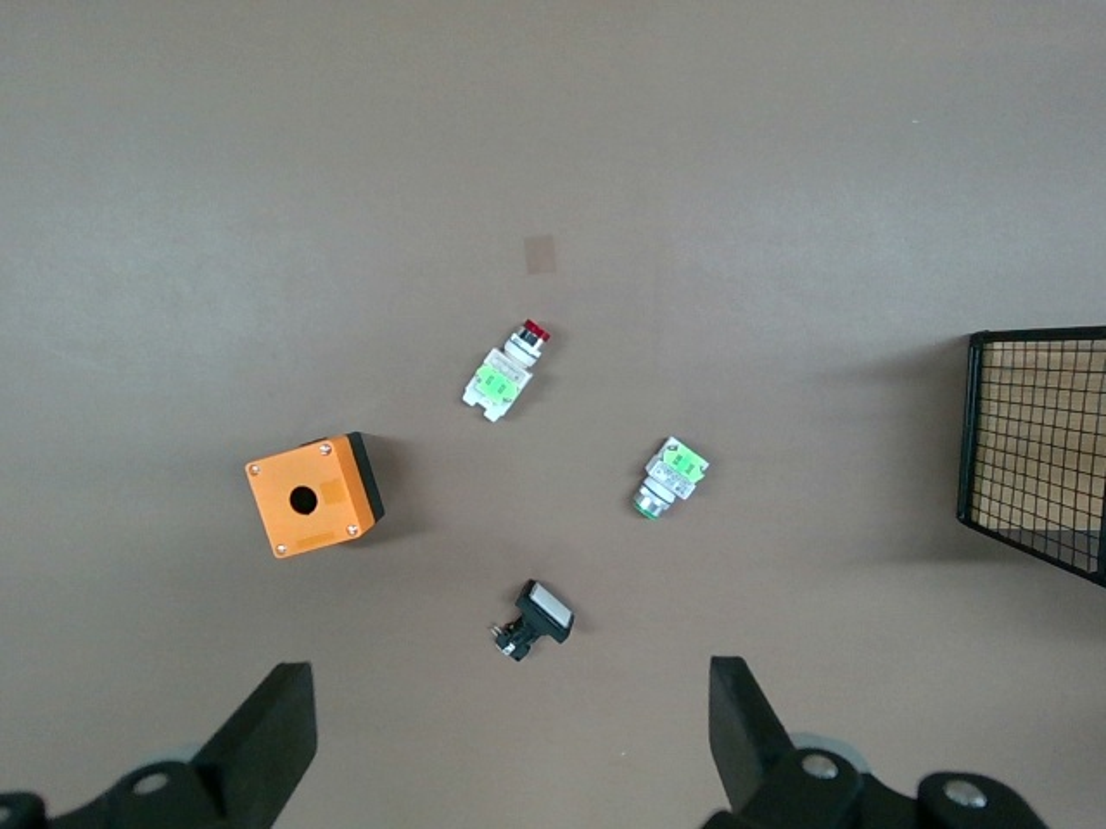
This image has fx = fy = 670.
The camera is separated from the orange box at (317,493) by 19.3 inches.
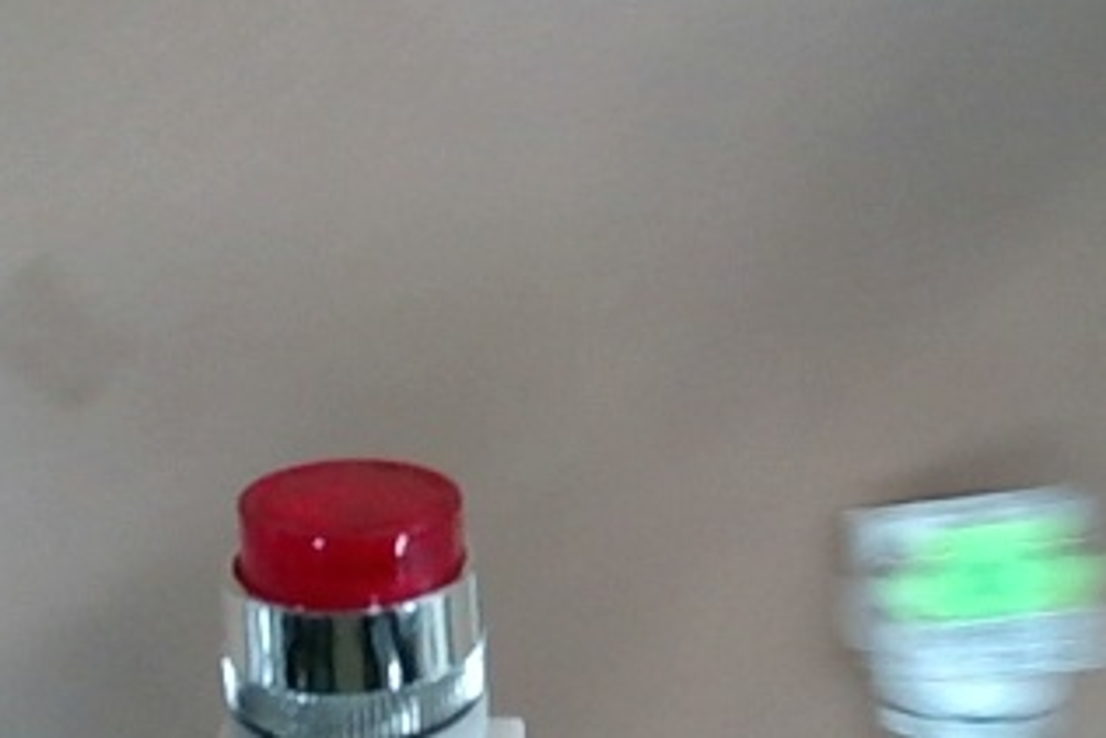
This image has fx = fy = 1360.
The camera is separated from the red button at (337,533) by 5.4 inches.
